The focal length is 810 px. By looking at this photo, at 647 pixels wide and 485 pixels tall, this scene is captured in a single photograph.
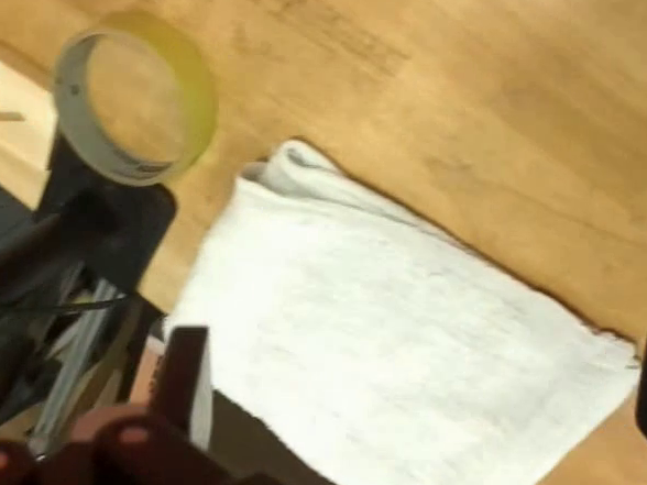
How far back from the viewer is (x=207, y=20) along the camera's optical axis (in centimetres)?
37.6

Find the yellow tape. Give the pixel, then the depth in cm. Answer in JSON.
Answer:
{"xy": [196, 94], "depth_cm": 38.1}

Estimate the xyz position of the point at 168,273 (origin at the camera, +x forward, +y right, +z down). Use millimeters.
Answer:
(464, -90, 18)

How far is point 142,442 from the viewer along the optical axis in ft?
0.368

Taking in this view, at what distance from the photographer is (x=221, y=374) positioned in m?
0.472

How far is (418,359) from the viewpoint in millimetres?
412

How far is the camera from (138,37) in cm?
37.1

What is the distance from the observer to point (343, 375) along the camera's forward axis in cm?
43.6

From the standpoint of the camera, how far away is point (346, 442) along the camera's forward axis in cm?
46.0

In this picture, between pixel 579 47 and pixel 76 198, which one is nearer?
pixel 579 47

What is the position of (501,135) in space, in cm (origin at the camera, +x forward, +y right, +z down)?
(34.7, 7.5, -4.5)

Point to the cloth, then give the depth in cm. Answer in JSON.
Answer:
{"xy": [403, 306], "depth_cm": 39.9}

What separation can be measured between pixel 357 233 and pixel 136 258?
14.1cm

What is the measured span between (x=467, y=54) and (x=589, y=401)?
0.563 ft

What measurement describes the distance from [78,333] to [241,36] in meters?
1.530

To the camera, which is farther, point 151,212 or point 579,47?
point 151,212

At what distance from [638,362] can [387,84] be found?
16.7 cm

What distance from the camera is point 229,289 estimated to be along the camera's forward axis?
43.5 cm

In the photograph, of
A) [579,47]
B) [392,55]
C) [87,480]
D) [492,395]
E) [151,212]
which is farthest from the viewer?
[151,212]
